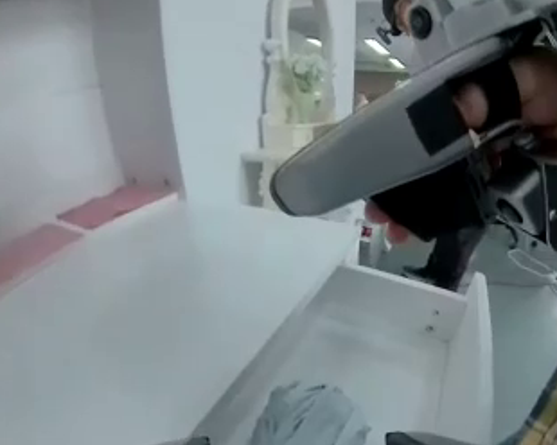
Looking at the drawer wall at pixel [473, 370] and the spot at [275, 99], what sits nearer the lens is the drawer wall at pixel [473, 370].
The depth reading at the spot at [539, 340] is 105.9 cm.
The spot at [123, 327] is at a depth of 22.2 cm.
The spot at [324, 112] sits 135.5 cm from the camera.
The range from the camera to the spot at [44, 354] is 19.0 cm.
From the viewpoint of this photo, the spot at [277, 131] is 116.9 cm away.
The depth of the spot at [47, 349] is 19.6 cm.
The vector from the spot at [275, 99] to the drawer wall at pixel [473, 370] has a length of 119.3 cm.
